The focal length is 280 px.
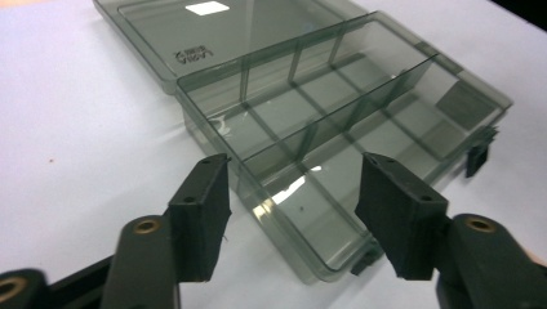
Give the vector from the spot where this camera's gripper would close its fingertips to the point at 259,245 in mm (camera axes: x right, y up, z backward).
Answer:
(-17, -43, -42)

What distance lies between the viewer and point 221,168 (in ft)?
0.301

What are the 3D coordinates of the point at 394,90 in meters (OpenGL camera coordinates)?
(0.093, 0.050, -0.216)

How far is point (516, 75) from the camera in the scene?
1.012 ft

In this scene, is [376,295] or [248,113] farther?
[248,113]

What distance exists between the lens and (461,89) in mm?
222

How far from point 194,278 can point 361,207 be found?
0.213ft

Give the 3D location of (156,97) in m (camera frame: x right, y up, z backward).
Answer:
(-0.084, 0.042, -0.202)

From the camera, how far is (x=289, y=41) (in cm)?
20.0

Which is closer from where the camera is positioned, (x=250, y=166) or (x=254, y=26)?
(x=250, y=166)

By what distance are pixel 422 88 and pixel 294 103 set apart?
119mm

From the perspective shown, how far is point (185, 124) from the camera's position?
18.7 centimetres

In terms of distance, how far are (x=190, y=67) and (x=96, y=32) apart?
85 millimetres

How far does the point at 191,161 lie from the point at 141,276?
0.429ft

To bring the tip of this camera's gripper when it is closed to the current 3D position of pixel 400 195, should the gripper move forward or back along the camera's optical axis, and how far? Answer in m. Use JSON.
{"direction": "back", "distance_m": 0.036}

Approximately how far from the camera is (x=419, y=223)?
0.071 m

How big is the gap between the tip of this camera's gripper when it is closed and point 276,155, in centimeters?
4.6

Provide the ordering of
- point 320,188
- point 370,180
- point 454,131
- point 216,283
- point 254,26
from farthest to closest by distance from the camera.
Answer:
point 254,26, point 454,131, point 320,188, point 216,283, point 370,180

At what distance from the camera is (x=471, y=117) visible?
224 mm

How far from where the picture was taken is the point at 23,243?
0.441ft

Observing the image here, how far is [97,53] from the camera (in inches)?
8.46

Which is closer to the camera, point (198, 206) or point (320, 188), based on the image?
point (198, 206)

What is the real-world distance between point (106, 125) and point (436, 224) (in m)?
0.190

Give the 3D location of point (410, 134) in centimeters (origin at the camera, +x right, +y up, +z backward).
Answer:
(11.0, 1.6, -22.5)

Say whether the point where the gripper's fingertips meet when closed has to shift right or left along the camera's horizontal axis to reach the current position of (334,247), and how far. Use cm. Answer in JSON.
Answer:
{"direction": "right", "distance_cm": 2.6}

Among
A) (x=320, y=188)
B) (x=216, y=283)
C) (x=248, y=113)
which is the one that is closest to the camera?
(x=216, y=283)

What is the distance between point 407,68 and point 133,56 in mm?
234
